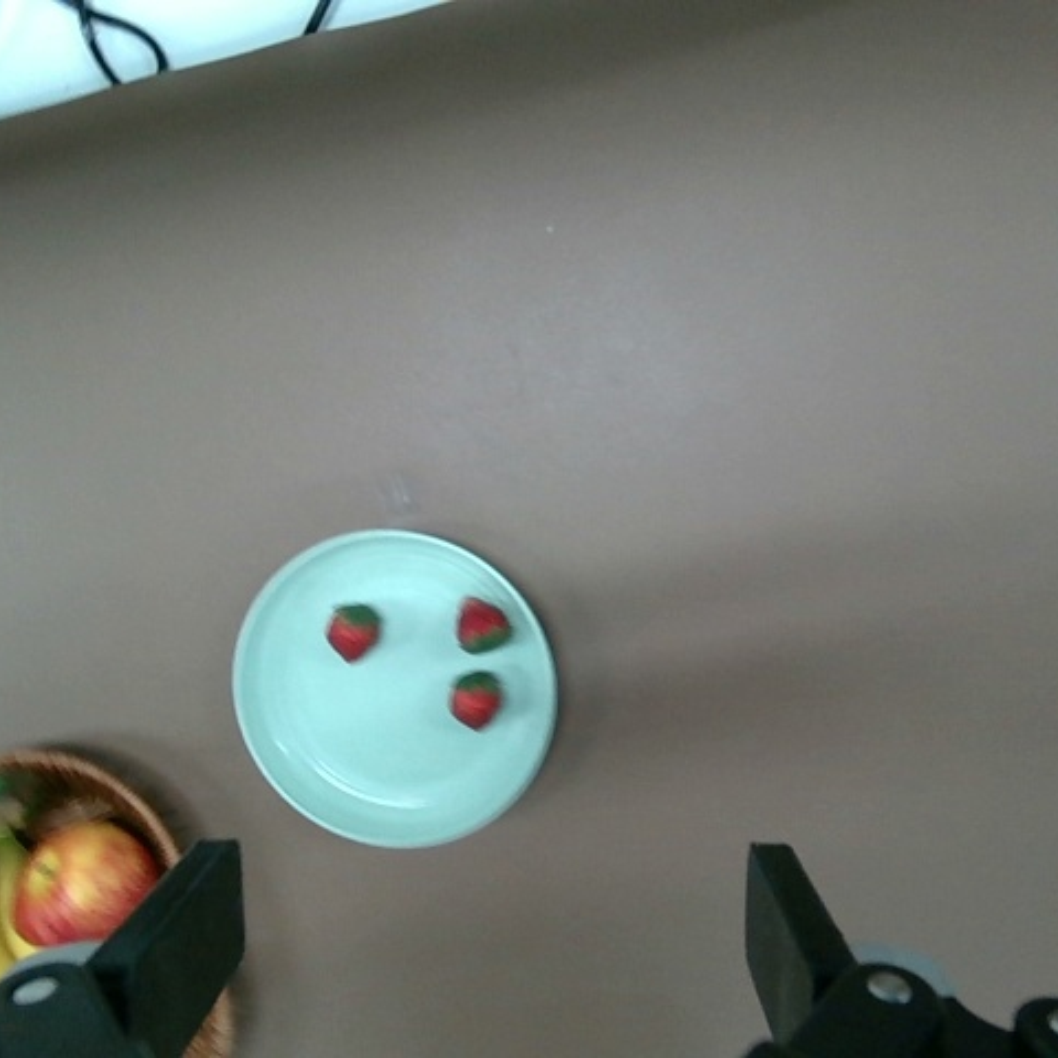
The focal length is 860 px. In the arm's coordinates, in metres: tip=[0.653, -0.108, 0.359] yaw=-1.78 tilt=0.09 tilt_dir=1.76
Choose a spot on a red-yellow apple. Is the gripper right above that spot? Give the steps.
Red-yellow apple: pixel (87, 876)
Spot straight below the gripper: (586, 563)
Offset right in the picture ~ -0.293 m
Offset up in the picture ~ -0.172 m
Picture right, in the arm's axes = (cos(yaw), sin(yaw)) = (cos(-1.78), sin(-1.78)) = (-0.208, -0.978)
Picture up, in the arm's axes = (-sin(yaw), cos(yaw)) = (0.978, -0.208)
Move = offset right * picture right + offset up * picture up = -0.293 * (-0.208, -0.978) + (-0.172) * (0.978, -0.208) = (-0.107, 0.322) m
Goal = tip + move = (0.653, -0.108) + (-0.107, 0.322) = (0.546, 0.214) m
Length of the move = sqrt((-0.107)**2 + 0.322**2) = 0.339 m
Lined up (within 0.02 m)? 0.339 >= 0.02, so no
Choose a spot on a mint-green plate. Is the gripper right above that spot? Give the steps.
Mint-green plate: pixel (360, 743)
Spot straight below the gripper: (586, 563)
Offset right in the picture ~ -0.146 m
Offset up in the picture ~ -0.114 m
Picture right, in the arm's axes = (cos(yaw), sin(yaw)) = (cos(-1.78), sin(-1.78)) = (-0.208, -0.978)
Picture up, in the arm's axes = (-sin(yaw), cos(yaw)) = (0.978, -0.208)
Move = offset right * picture right + offset up * picture up = -0.146 * (-0.208, -0.978) + (-0.114) * (0.978, -0.208) = (-0.081, 0.167) m
Goal = tip + move = (0.653, -0.108) + (-0.081, 0.167) = (0.572, 0.059) m
Length of the move = sqrt((-0.081)**2 + 0.167**2) = 0.186 m
Lined up (within 0.02 m)? 0.186 >= 0.02, so no
